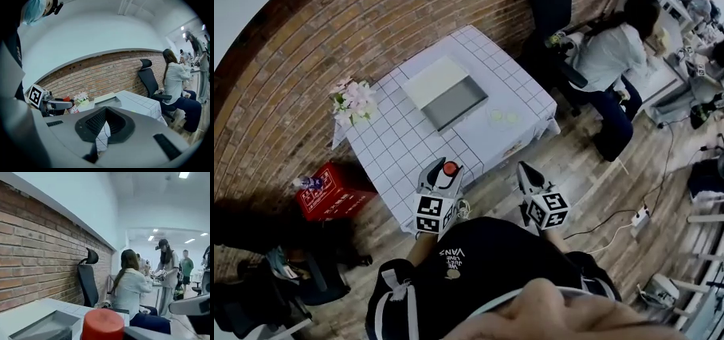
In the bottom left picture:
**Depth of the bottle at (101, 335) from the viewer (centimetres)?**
6.6

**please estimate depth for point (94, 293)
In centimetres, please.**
123.2

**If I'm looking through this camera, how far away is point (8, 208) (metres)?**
0.453

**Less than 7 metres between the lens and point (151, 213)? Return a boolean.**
true

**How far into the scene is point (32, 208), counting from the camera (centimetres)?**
62.2

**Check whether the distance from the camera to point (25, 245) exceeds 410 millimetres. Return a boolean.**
true

